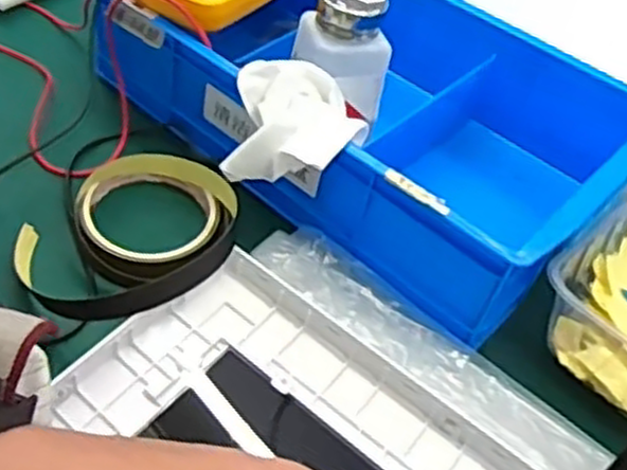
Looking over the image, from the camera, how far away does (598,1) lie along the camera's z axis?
0.67 metres

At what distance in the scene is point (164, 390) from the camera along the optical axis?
409 millimetres

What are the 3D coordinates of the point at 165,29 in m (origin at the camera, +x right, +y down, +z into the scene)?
(-0.099, -0.137, 0.507)

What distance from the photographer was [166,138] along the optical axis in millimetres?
552

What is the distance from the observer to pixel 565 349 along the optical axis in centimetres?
47.1

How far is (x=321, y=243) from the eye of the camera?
480 mm

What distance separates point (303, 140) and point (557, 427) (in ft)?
0.63

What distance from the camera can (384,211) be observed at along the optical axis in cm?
46.5

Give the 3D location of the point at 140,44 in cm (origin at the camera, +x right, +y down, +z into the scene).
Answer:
(-12.2, -13.3, 53.2)

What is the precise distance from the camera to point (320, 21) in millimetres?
483

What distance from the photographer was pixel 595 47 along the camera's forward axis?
2.109 ft

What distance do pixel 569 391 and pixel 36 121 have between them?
0.37 metres

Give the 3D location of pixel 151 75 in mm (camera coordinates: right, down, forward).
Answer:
(-114, -111, 535)

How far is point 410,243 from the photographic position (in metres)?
0.46
